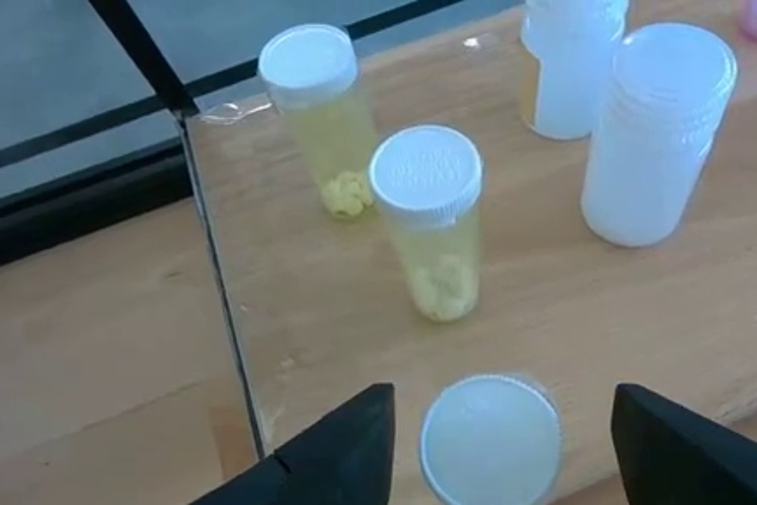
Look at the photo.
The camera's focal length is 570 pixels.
With y pointing up, when moving the mouse from the yellow bottle at (307, 60) to the white cap at (428, 165), is the vertical offset negative or positive?
negative
For a viewer looking at a mirror reflection of this photo, which item sits on the right-hand side, the yellow bottle at (307, 60) or the white cap at (428, 165)?
the yellow bottle
A horizontal scan of the image sees the white cap at (428, 165) before the white bottle at (665, 100). At which edge, right or left, does the scan finish?
right
Moving rightward in the image from the white bottle at (665, 100), is the gripper heading toward or away from the yellow bottle at (307, 60)?
away from
